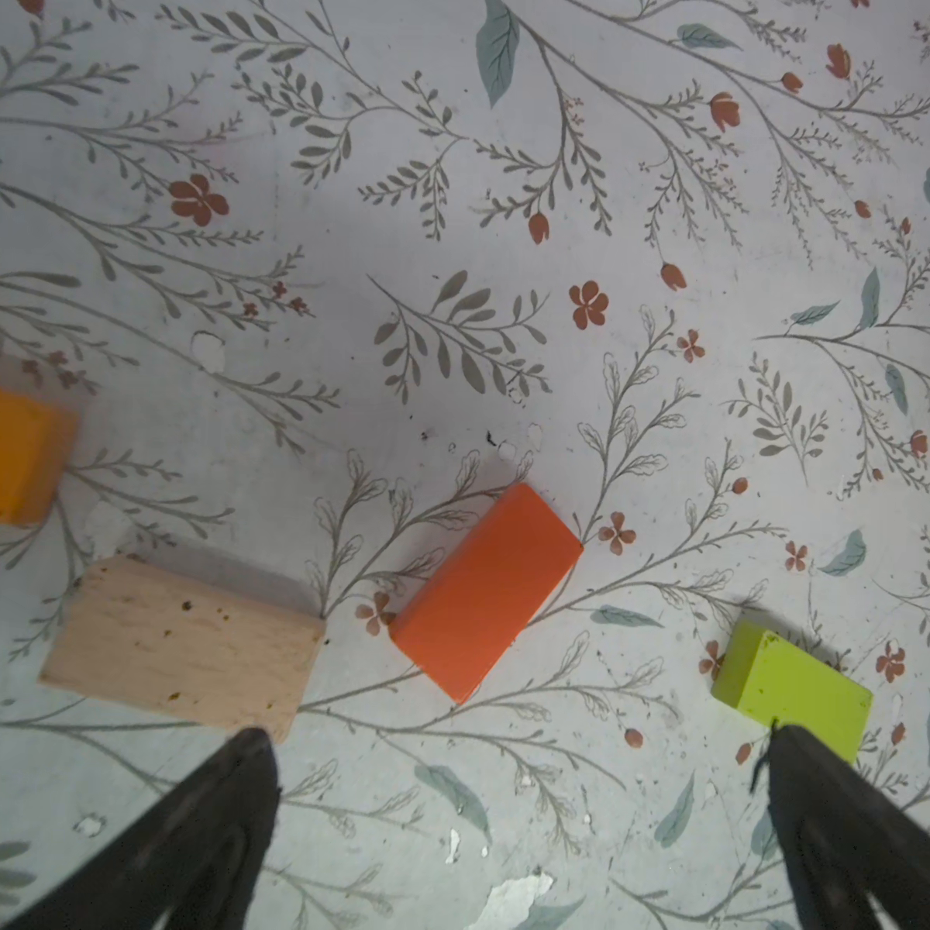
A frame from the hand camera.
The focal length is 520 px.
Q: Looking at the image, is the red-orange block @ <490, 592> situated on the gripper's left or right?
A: left
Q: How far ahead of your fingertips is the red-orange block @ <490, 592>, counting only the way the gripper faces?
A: 0.066 m
